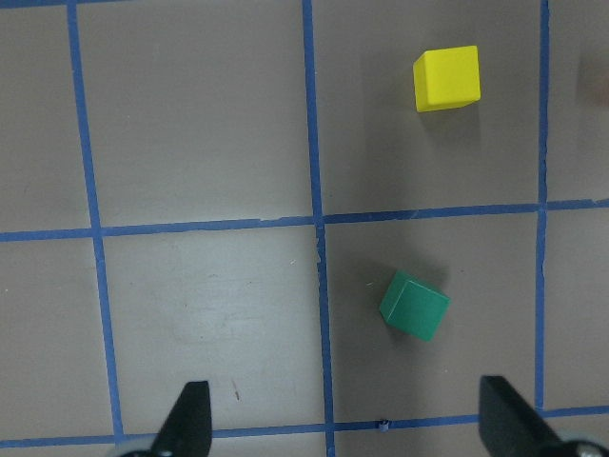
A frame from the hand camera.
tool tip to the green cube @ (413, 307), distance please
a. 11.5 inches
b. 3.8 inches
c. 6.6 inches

a. 11.5 inches

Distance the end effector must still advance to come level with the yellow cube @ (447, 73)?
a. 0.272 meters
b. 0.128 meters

a. 0.272 meters

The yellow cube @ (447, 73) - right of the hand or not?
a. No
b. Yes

b. Yes

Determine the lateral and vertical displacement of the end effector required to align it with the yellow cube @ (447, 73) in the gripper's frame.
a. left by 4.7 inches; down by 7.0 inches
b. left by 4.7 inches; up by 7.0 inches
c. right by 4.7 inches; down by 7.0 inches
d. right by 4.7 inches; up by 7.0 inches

d. right by 4.7 inches; up by 7.0 inches

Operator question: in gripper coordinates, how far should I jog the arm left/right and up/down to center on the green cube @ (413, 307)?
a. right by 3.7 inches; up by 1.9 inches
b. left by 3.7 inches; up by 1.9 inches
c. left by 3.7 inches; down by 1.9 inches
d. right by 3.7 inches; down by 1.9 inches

d. right by 3.7 inches; down by 1.9 inches

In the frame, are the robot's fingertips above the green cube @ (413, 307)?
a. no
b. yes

a. no

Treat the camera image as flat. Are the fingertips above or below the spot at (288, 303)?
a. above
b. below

b. below

